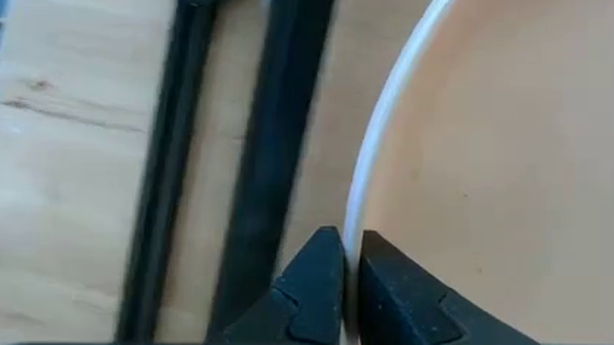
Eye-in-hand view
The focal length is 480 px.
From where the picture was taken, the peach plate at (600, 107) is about 127 mm away.
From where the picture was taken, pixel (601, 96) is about 126 mm away.
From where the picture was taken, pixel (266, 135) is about 289 mm away.
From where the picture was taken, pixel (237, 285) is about 296 mm away.
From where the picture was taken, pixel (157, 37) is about 298 mm away.
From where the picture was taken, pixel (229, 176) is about 300 mm away.
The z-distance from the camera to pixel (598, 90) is 126 mm.
